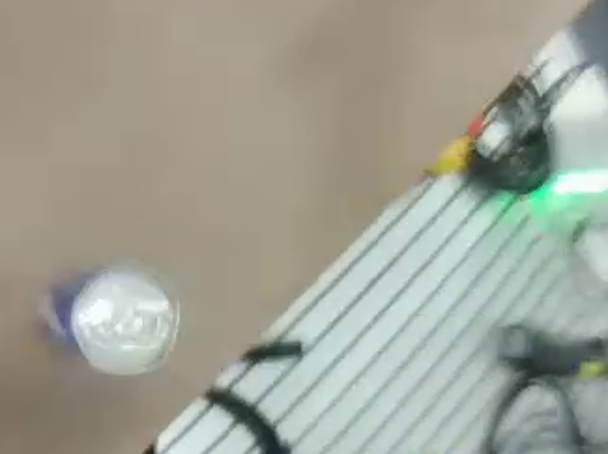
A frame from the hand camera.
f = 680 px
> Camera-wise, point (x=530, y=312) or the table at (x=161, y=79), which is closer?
The closer one is the table at (x=161, y=79).
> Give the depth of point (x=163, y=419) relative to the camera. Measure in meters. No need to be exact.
0.44 m or so.
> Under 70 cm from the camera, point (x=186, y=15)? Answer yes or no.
yes
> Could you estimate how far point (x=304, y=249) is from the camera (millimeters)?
About 505 mm from the camera.
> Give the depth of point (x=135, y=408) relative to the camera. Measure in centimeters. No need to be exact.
It's 43 cm away.
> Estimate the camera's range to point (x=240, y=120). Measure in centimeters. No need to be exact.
49 cm from the camera.
